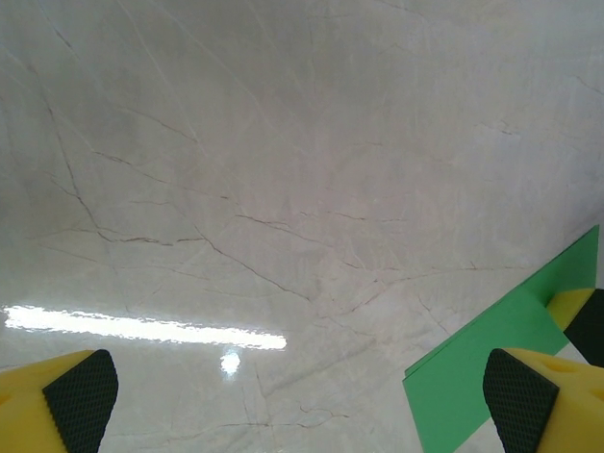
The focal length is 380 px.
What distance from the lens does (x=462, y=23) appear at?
6.83 inches

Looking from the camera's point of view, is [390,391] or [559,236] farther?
[559,236]

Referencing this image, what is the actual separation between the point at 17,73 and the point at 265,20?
0.259ft

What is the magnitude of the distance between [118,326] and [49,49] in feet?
0.306

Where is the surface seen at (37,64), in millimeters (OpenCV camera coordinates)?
(-76, -46, 106)

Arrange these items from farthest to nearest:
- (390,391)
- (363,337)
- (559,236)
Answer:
1. (559,236)
2. (390,391)
3. (363,337)

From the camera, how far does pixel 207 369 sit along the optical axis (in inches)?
6.29

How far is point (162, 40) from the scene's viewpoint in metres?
0.119

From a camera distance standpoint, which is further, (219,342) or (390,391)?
(390,391)

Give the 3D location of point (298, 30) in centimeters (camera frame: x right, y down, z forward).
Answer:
(-0.1, -7.3, 13.9)

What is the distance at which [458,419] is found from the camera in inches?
10.60

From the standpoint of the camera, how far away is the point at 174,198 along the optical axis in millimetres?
134

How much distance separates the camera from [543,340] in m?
0.298

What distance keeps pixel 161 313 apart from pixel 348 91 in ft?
0.380

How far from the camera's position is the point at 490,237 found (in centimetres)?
22.8

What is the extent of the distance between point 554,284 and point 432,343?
12.3 centimetres

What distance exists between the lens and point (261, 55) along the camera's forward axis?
13.5 centimetres

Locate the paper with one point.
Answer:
(484, 350)
